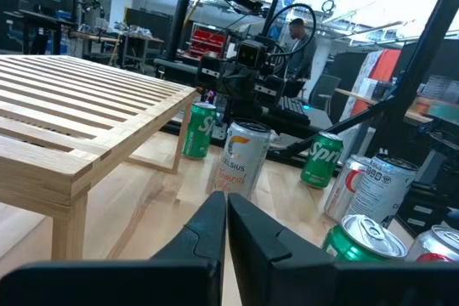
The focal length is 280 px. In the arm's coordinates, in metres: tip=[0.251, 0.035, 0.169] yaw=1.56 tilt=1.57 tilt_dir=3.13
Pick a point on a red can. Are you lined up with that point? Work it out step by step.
Red can: pixel (441, 245)
Spot straight below the gripper: (218, 231)
Error right in the picture ≈ 0.242 m
Error up in the picture ≈ 0.122 m (measured in the arm's xy plane; from this camera angle, the point appears below the landing spot)
Picture right, in the arm's axes = (cos(yaw), sin(yaw)) = (cos(1.56), sin(1.56)) = (0.011, 1.000)
Picture up, in the arm's axes = (-sin(yaw), cos(yaw)) = (-1.000, 0.011)
Move = error right × picture right + error up × picture up = 0.242 × (0.011, 1.000) + 0.122 × (-1.000, 0.011) = (-0.119, 0.243) m
Goal = tip + move = (0.251, 0.035) + (-0.119, 0.243) = (0.132, 0.278) m
Distance to move = √((-0.119)² + 0.243²) = 0.271 m
Lined up (within 0.02 m)? 0.271 ≥ 0.02, so no
